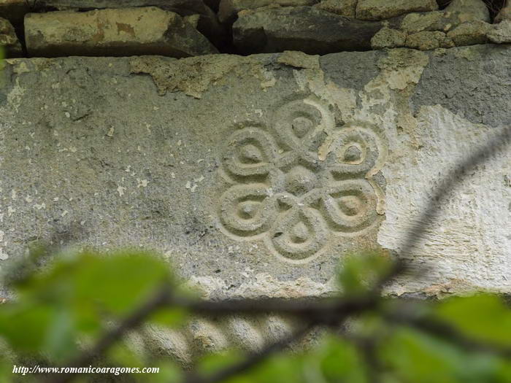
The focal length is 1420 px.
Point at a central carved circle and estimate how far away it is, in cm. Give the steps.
Pixel: (300, 180)
Edges: (285, 184), (317, 177)
Size in pixels = √((317 - 285)² + (184 - 177)²) = 33 px
Physical size ≈ 5.0 cm
Distance = focal length × physical size / size in pixels = 1420 × 5.0 / 33 = 215.2 cm
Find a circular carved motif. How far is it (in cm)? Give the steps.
Pixel: (300, 179)
Edges: (217, 209), (386, 150)
Size in pixels = √((386 - 217)² + (209 - 150)²) = 179 px
Physical size ≈ 28.2 cm
Distance = focal length × physical size / size in pixels = 1420 × 28.2 / 179 = 223.7 cm
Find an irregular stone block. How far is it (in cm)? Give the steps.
Pixel: (114, 34)
Edges: (25, 31), (214, 47)
Size in pixels = √((214 - 25)² + (47 - 31)²) = 190 px
Physical size ≈ 31.9 cm
Distance = focal length × physical size / size in pixels = 1420 × 31.9 / 190 = 238.4 cm
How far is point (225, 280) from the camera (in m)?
2.130
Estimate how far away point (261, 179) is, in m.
2.243
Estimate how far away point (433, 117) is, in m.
2.243
